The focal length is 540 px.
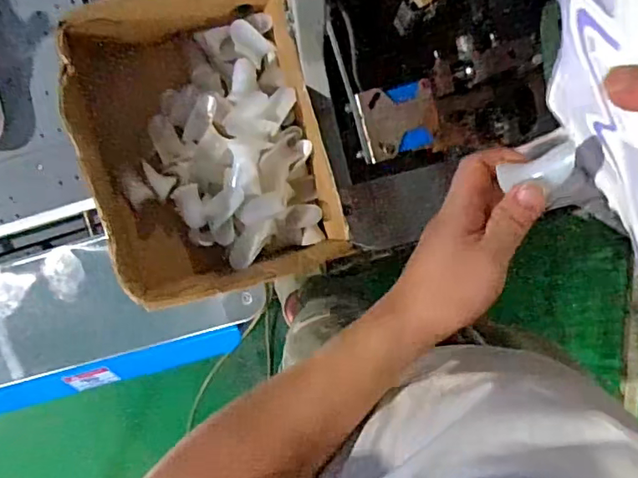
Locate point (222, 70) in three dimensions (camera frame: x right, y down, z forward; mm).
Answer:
(-117, -200, 644)

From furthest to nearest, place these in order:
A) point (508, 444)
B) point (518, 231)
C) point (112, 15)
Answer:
point (112, 15) > point (518, 231) > point (508, 444)

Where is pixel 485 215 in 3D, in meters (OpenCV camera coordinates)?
(0.116, -0.016, 0.391)

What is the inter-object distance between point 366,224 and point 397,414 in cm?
27.3

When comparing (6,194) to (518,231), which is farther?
(6,194)

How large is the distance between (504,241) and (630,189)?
0.264 ft

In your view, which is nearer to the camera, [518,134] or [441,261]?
[441,261]

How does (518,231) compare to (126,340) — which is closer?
(518,231)

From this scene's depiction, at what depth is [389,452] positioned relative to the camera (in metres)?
0.371

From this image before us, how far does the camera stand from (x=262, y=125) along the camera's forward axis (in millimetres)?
610

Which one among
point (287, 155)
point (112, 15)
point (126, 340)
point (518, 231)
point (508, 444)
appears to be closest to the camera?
point (508, 444)

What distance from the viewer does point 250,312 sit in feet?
2.263

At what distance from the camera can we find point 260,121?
61.2 centimetres

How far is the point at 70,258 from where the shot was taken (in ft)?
2.215

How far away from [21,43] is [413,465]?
704 millimetres

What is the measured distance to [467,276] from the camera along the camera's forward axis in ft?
1.232

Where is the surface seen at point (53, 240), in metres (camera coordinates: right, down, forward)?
(-0.410, 0.002, 0.802)

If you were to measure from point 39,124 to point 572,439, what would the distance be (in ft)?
2.366

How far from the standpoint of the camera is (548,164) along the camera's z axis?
14.85 inches

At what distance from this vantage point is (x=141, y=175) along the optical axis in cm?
62.3

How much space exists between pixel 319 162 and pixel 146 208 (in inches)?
8.29

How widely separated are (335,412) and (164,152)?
1.233 feet

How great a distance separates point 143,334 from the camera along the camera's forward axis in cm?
70.2
